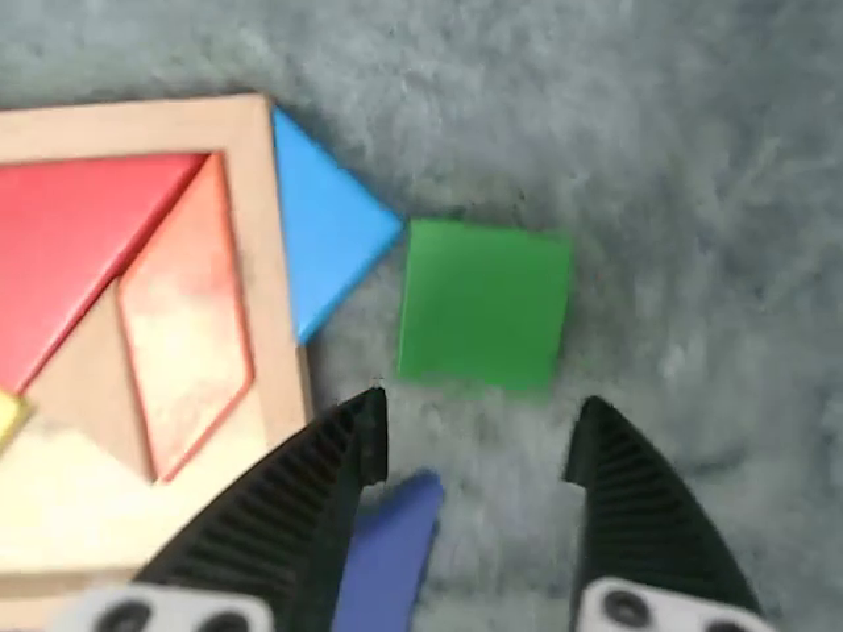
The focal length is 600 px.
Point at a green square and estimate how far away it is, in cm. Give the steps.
Pixel: (484, 289)
Edges: (405, 297), (565, 312)
Size in the image = √((565 - 405)² + (312 - 297)²) = 161 px
Real size ≈ 3.5 cm
Depth = focal length · real size / size in the image = 600 · 3.5 / 161 = 13.0 cm
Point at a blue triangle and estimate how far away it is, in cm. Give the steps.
Pixel: (337, 229)
Edges: (284, 227), (394, 216)
Size in the image = √((394 - 284)² + (227 - 216)²) = 111 px
Real size ≈ 2.3 cm
Depth = focal length · real size / size in the image = 600 · 2.3 / 111 = 12.4 cm
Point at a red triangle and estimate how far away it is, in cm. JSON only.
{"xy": [77, 217], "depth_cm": 12.4}
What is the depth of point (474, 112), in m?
0.127
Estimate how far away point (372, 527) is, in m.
0.144
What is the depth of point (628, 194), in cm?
13.1
